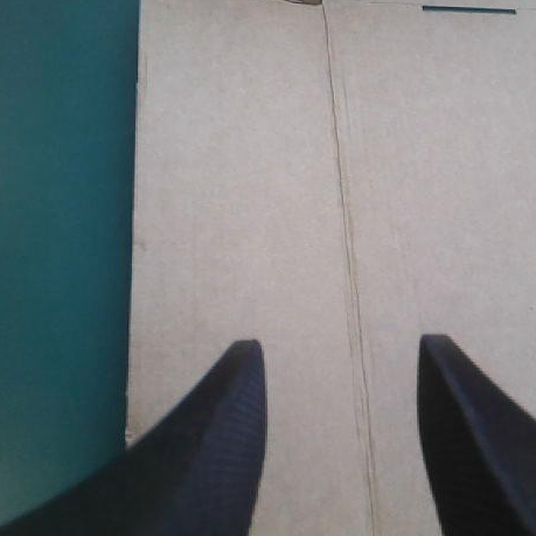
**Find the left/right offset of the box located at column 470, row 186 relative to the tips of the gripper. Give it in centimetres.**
right 7.0 cm

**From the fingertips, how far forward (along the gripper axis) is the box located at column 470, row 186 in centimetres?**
18.7 cm

